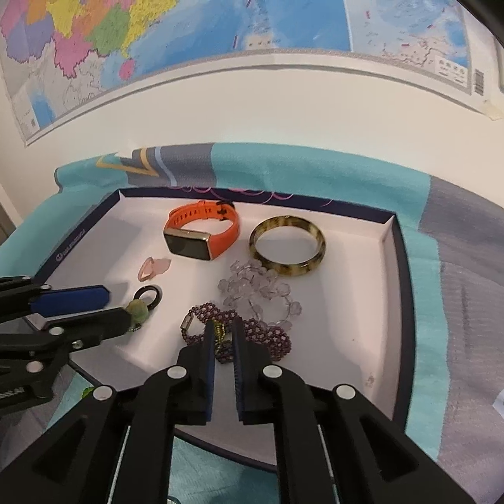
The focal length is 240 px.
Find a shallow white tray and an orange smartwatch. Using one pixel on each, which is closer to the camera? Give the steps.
Shallow white tray: pixel (356, 310), depth: about 14.0 cm
Orange smartwatch: pixel (201, 234), depth: about 17.8 cm
Compare the depths: 14.0 < 17.8
Answer: shallow white tray
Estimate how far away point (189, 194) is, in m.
0.228
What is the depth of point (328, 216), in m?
0.182
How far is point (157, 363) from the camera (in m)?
0.142
